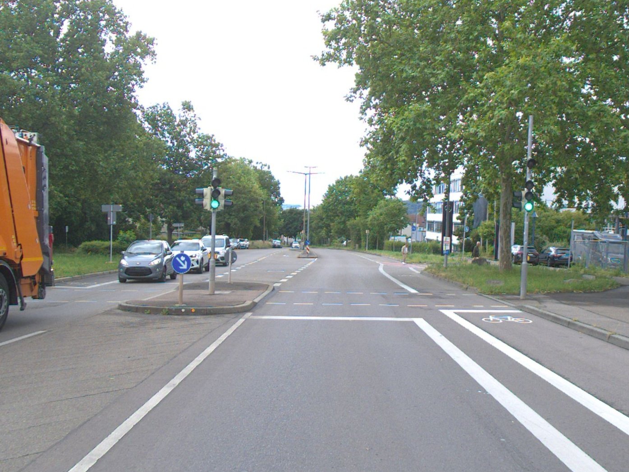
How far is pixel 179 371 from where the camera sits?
8.59 meters

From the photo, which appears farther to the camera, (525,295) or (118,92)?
(118,92)

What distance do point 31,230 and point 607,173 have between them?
19771 mm

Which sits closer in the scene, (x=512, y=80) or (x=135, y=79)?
(x=512, y=80)

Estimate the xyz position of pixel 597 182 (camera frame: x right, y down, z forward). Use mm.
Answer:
(11747, -2103, 29792)

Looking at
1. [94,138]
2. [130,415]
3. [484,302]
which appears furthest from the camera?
[94,138]

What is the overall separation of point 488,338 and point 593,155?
14537 mm

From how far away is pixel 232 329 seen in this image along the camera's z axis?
12.5m

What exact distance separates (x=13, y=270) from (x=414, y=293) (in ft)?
38.9

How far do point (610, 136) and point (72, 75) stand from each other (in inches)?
1207

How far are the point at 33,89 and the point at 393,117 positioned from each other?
20.6m

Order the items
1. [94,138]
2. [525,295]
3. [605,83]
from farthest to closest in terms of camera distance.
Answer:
[94,138]
[605,83]
[525,295]

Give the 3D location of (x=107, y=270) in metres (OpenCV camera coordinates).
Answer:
(-9.05, 1.42, 32.20)

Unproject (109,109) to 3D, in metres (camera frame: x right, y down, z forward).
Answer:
(-12.40, -7.32, 44.80)

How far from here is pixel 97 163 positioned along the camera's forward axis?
1614 inches

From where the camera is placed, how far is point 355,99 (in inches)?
1111

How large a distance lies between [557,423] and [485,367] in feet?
9.58

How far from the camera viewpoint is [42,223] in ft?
45.7

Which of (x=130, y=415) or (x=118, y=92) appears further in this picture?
(x=118, y=92)

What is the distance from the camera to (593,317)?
534 inches

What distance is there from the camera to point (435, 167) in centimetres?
3296

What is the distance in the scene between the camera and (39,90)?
1486 inches

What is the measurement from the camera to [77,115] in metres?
46.6
